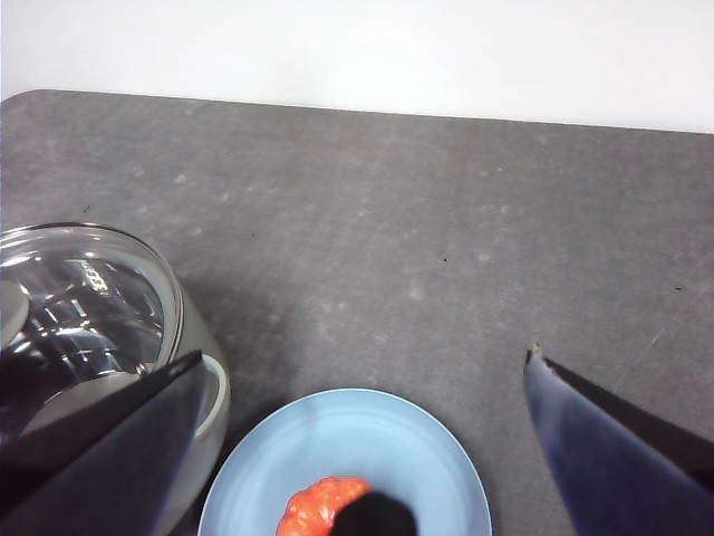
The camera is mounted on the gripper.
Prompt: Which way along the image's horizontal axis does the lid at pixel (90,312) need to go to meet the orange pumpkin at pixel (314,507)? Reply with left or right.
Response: right

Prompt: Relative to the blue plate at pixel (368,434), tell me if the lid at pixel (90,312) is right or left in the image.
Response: left

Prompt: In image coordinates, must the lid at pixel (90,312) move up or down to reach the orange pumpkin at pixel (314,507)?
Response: down

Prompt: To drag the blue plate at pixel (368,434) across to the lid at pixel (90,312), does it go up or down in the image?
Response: up

